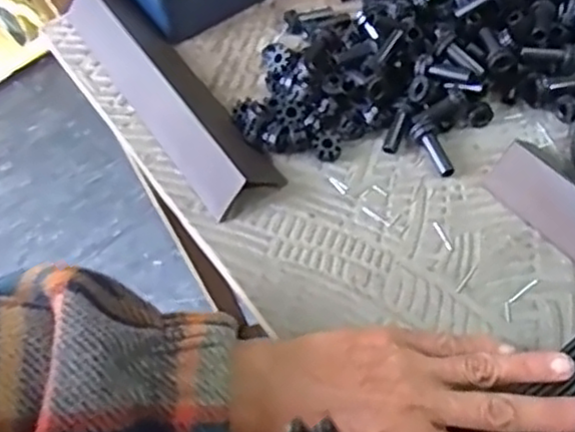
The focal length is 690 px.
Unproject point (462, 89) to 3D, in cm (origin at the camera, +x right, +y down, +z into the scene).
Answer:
(11.6, -8.4, 44.2)

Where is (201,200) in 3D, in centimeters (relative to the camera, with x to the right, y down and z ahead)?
(-5.1, -1.1, 44.7)

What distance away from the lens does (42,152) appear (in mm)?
1668

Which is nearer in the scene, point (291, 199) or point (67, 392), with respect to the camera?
point (67, 392)

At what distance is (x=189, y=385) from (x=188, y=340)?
21 mm

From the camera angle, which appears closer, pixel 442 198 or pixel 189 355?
pixel 189 355

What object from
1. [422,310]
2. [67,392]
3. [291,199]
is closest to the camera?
[67,392]

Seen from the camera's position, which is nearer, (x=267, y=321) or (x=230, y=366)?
(x=230, y=366)

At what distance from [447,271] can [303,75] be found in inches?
6.39

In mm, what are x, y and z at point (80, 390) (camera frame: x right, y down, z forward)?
(-83, 70, 307)

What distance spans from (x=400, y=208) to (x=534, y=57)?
0.462ft

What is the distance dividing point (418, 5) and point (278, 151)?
0.499ft

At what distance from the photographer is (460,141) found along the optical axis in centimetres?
44.7

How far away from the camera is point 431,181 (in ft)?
1.424

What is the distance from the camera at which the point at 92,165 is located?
1.585 meters

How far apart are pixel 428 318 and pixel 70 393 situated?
0.607ft

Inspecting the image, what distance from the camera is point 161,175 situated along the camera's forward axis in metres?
0.468

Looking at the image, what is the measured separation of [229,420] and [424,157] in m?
0.206

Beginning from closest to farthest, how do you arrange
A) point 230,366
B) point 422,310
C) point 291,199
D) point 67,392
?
point 67,392 → point 230,366 → point 422,310 → point 291,199

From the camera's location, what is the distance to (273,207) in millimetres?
442

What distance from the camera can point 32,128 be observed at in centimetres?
172.4

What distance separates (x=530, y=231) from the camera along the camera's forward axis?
0.405m

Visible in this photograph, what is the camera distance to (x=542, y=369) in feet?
1.103
